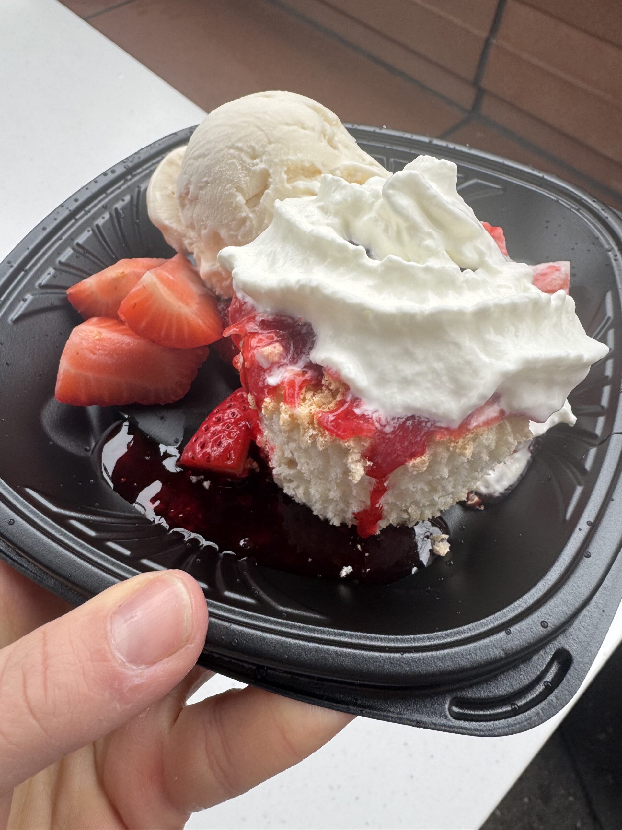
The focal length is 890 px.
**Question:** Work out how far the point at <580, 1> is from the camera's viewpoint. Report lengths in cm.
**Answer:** About 25 cm.

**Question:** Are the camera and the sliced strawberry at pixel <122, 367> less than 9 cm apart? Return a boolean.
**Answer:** False

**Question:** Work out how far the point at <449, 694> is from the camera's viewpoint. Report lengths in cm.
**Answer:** About 15 cm.

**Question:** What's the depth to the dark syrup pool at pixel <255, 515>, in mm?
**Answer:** About 176 mm.

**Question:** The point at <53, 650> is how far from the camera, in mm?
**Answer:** About 131 mm.

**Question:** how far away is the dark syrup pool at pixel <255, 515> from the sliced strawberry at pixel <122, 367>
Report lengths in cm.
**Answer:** About 4 cm.

